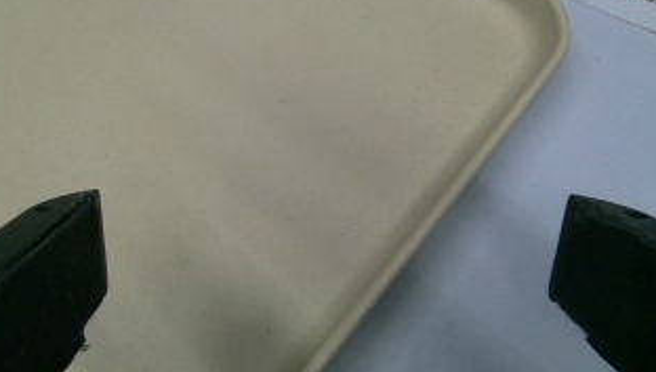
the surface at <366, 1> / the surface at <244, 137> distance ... 2.9 in
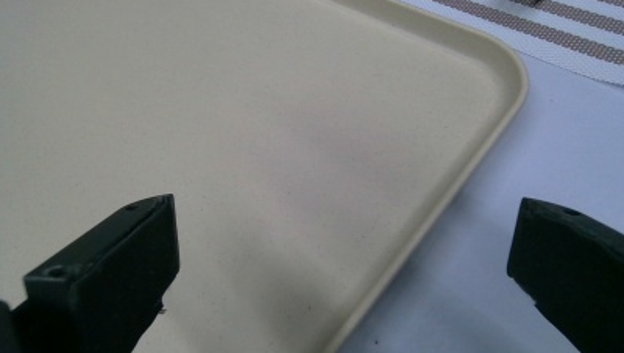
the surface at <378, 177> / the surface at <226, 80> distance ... 3.9 in
